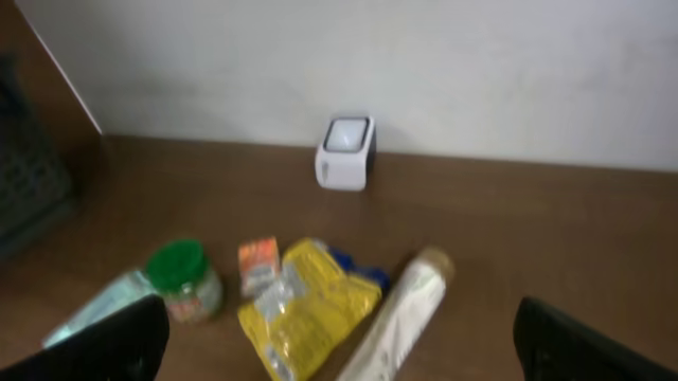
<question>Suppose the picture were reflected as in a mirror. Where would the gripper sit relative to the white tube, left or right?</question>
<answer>right</answer>
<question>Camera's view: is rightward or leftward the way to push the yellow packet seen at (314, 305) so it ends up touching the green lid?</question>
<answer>leftward</answer>
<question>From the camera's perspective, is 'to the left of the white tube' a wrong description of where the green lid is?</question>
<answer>no</answer>
